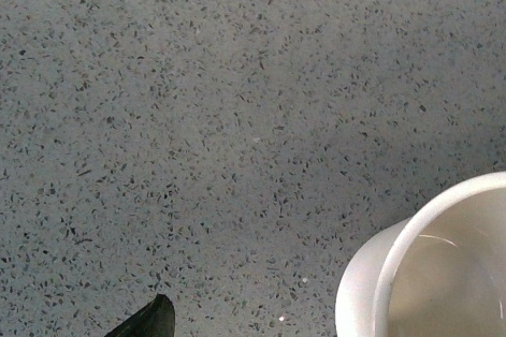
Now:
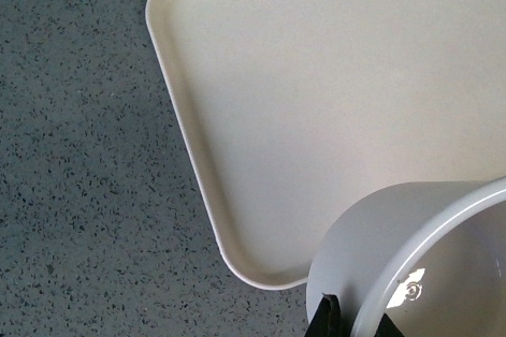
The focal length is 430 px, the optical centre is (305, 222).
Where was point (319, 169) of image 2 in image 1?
out of view
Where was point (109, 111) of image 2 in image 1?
out of view
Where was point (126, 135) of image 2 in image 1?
out of view
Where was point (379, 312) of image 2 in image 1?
moved
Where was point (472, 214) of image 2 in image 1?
moved
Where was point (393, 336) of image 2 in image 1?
on the gripper
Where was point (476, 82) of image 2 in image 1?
out of view
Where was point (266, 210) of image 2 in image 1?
out of view
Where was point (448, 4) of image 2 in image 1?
out of view
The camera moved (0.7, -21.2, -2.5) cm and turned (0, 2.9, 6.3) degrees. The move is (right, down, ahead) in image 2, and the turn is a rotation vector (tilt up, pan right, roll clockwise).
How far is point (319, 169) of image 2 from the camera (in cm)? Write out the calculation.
Same point in image 1: out of view, so can't triangulate
Depth: about 27.5 cm
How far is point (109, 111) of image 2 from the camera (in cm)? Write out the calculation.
Same point in image 1: out of view, so can't triangulate
Depth: about 26.7 cm
